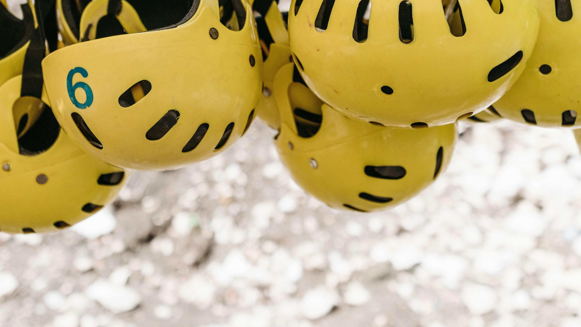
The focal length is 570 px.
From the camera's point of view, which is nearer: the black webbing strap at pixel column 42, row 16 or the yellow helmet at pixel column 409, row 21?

yellow helmet

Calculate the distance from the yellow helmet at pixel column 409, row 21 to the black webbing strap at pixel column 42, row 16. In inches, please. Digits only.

16.8

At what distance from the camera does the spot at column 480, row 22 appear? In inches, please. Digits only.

21.2

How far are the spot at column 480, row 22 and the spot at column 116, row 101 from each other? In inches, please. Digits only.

14.3

